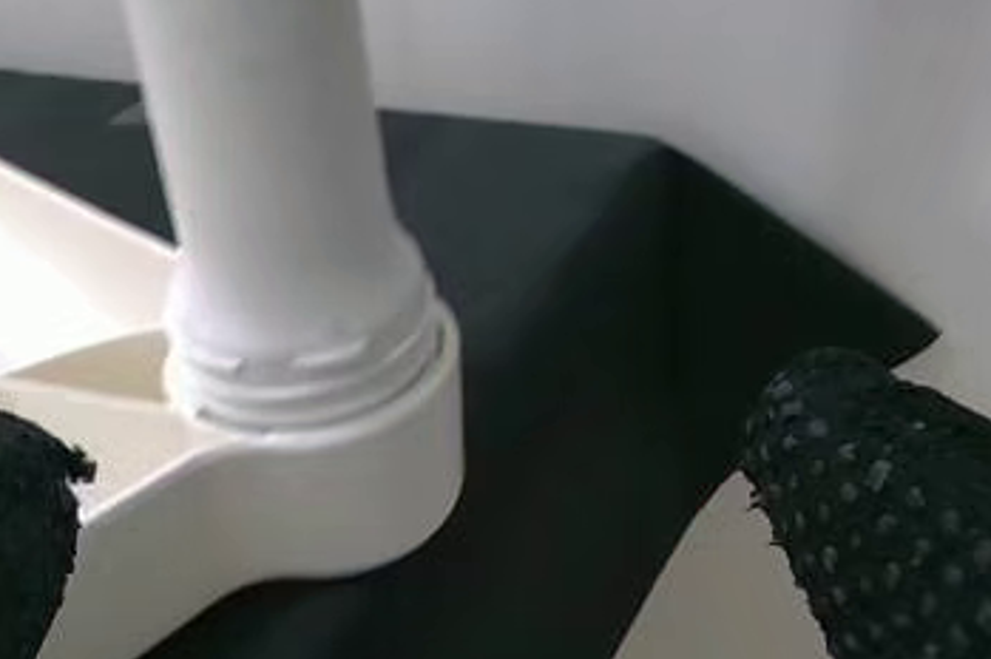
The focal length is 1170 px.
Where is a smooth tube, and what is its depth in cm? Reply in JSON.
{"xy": [302, 319], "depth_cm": 20.9}
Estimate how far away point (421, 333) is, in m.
0.220
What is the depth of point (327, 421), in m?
0.206
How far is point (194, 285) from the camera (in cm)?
22.0
